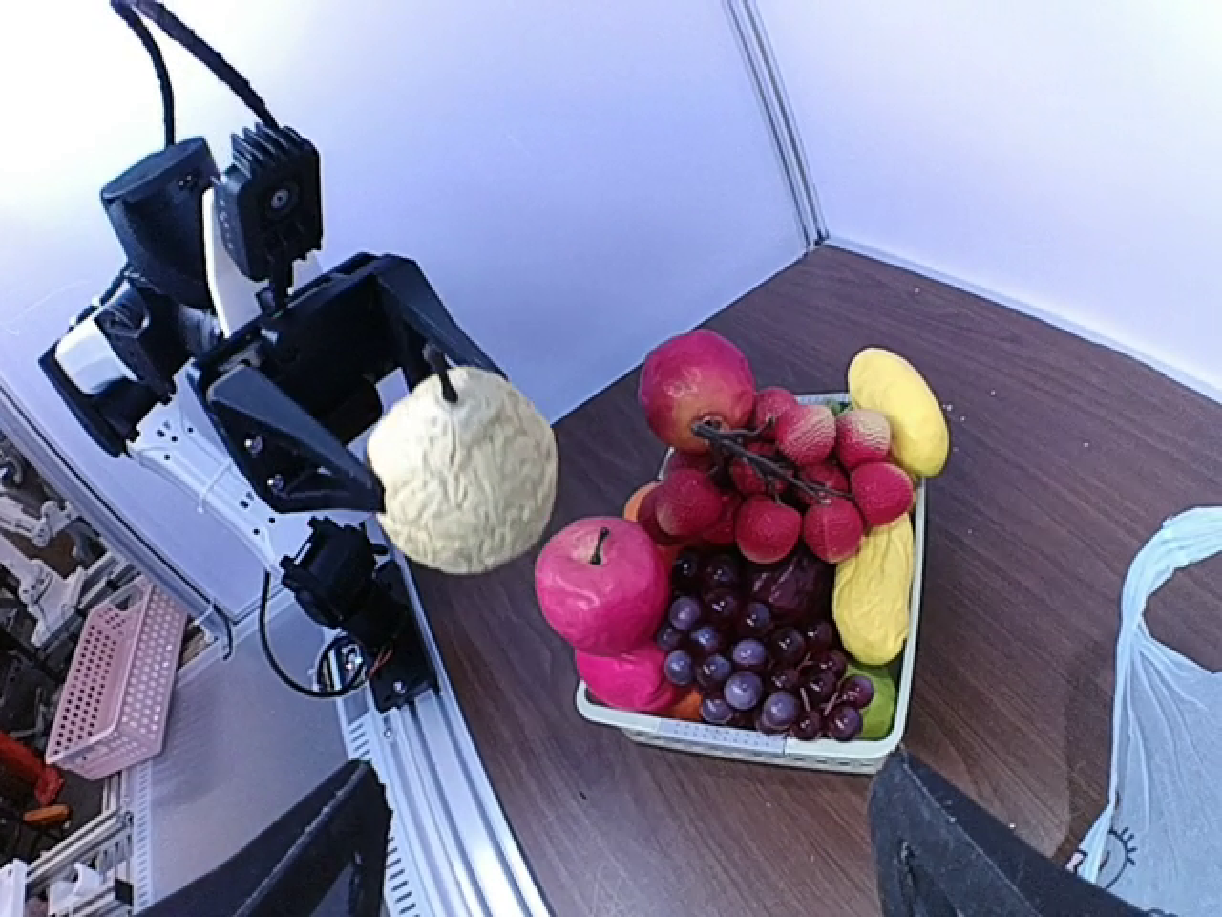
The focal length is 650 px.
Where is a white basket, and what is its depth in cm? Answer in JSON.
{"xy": [749, 736], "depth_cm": 34.2}
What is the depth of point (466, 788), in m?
0.470
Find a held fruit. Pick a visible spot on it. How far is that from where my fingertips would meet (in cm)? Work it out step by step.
Where the fingertips would meet: pixel (630, 802), depth ≈ 9.2 cm
Held fruit: pixel (464, 469), depth ≈ 19.6 cm
Ahead = object depth - fingertip depth = 19.6 - 9.2 = 10.4 cm
Right of the fingertips ≈ -4.9 cm
Down from the fingertips ≈ -5.0 cm
Straight-line distance = √(ahead² + right² + down²) = √(10.4² + (-4.9)² + (-5.0)²) = 12.5 cm
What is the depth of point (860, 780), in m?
0.367
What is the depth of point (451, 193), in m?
0.670
